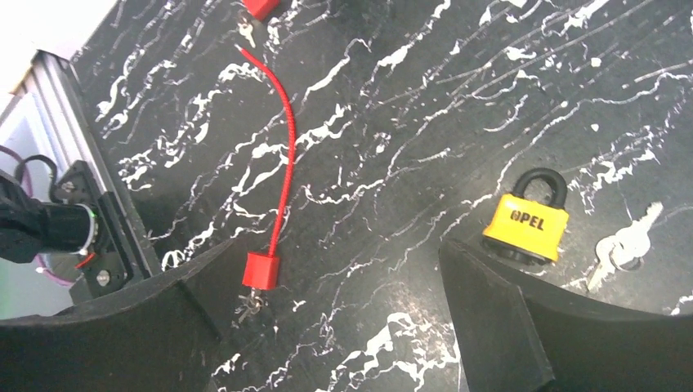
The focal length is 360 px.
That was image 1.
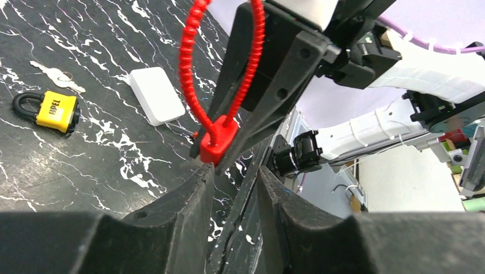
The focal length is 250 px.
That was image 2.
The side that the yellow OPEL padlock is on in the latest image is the left.
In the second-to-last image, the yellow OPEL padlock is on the right.
